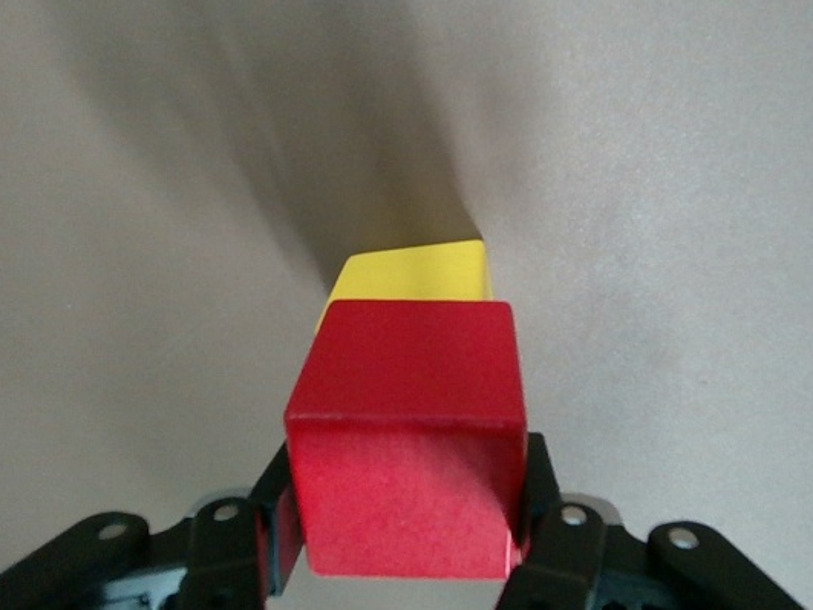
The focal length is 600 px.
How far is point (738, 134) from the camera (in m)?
0.188
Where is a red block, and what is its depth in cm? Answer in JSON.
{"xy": [406, 416], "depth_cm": 12.3}
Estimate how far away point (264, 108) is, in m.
0.194
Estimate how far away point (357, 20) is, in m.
0.180
